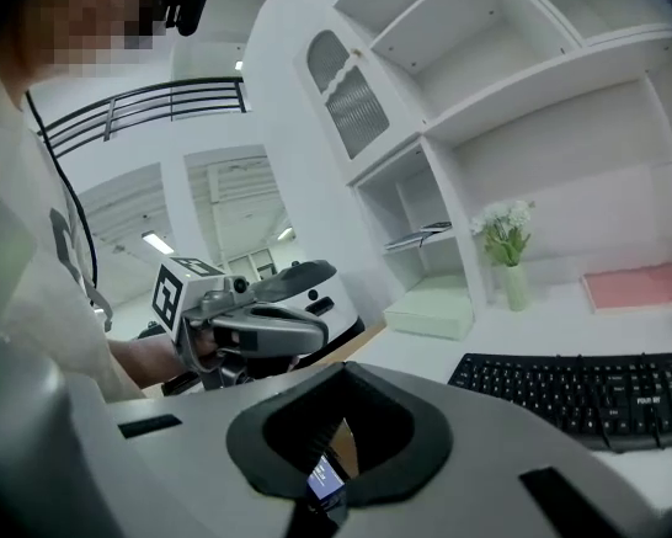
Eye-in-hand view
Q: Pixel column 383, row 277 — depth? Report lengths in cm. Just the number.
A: 63
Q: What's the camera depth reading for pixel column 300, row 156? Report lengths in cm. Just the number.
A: 124
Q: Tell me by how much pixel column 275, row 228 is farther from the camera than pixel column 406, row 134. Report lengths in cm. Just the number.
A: 402
